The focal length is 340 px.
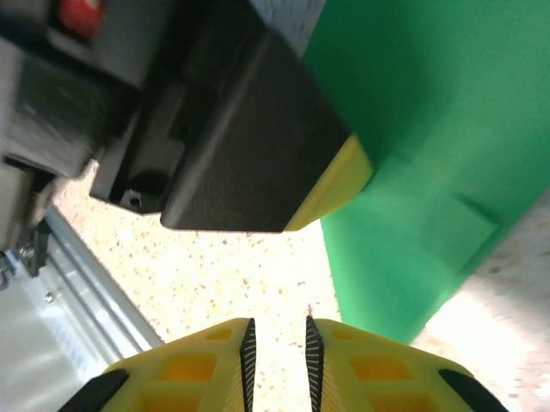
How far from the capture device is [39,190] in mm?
67

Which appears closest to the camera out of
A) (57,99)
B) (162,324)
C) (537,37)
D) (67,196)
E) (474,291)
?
(57,99)

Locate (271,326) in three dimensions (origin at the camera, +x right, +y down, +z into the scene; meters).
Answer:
(-0.002, 0.059, 0.170)

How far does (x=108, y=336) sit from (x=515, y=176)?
0.30 metres

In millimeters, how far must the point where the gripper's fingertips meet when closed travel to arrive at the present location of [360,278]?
55

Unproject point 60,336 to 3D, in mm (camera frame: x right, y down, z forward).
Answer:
(-221, 130, 341)

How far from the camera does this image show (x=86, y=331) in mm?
303

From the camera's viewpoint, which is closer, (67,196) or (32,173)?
(32,173)

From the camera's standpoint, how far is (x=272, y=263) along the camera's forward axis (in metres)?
0.16

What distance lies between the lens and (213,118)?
81 millimetres

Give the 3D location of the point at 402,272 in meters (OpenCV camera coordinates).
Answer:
(0.047, 0.024, 0.126)

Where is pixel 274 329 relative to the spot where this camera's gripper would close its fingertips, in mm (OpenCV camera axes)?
(-2, 26, 76)

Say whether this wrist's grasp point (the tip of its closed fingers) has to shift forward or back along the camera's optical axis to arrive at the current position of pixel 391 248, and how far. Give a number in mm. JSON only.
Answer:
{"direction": "forward", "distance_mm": 34}

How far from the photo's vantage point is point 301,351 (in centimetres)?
16.1

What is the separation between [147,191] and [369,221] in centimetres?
8.2

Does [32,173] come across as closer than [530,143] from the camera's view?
Yes

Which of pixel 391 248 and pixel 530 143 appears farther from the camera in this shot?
pixel 391 248

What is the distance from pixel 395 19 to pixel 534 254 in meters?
0.09

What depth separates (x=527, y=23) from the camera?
3.68 inches

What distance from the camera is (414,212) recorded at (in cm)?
12.0

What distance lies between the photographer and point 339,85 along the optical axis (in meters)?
0.13

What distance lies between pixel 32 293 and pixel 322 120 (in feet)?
1.37

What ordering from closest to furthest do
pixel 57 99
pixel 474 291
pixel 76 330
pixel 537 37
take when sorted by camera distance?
pixel 57 99, pixel 537 37, pixel 474 291, pixel 76 330

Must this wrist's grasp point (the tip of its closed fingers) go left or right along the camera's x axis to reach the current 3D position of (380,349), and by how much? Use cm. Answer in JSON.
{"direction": "right", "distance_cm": 2.1}

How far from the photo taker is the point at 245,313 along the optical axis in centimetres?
18.0

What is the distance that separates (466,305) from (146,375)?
4.10 inches

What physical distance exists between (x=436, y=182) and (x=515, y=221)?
2.6 centimetres
